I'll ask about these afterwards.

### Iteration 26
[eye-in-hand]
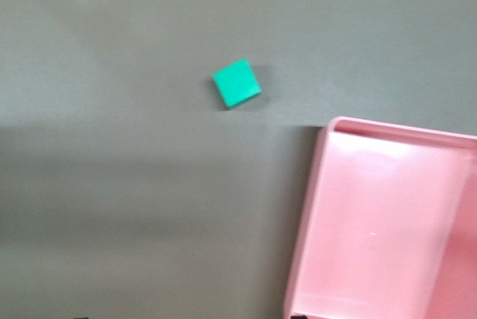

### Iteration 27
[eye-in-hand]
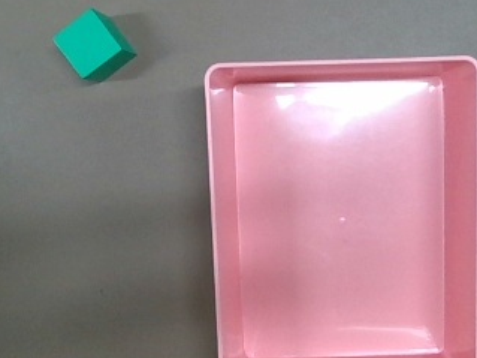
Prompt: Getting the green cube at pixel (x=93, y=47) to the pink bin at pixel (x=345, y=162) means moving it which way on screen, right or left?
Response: Right

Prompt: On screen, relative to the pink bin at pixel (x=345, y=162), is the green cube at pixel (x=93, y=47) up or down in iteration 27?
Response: Up

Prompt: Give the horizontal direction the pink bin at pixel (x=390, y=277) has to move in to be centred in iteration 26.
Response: Left

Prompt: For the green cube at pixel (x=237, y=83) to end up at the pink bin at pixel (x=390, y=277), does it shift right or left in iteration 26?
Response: Right

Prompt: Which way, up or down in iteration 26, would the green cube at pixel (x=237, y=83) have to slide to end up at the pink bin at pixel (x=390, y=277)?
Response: Down

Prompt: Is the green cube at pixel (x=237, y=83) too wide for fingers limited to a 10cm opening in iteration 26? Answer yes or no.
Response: No

